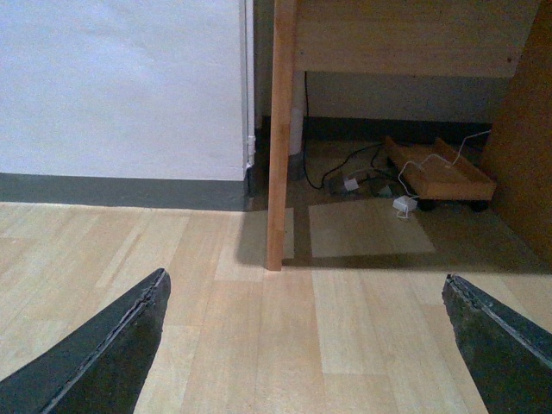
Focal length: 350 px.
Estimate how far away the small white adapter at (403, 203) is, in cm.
116.1
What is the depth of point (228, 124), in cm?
94.5
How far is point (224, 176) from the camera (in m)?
1.008
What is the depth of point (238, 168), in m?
0.998
